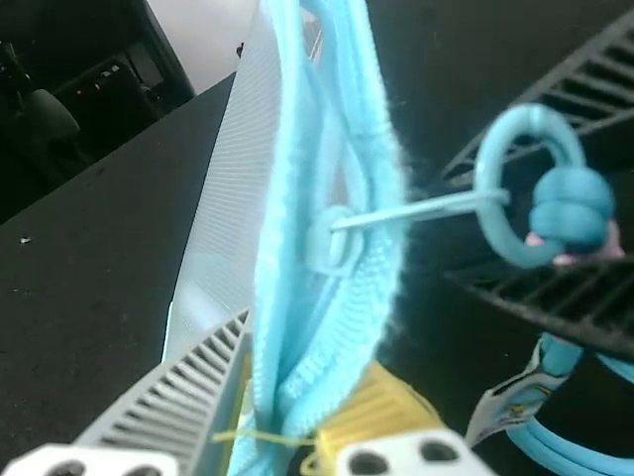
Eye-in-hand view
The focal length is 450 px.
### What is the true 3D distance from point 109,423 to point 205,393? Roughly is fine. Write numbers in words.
two centimetres

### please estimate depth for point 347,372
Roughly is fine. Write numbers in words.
nine centimetres

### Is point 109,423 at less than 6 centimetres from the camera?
nope

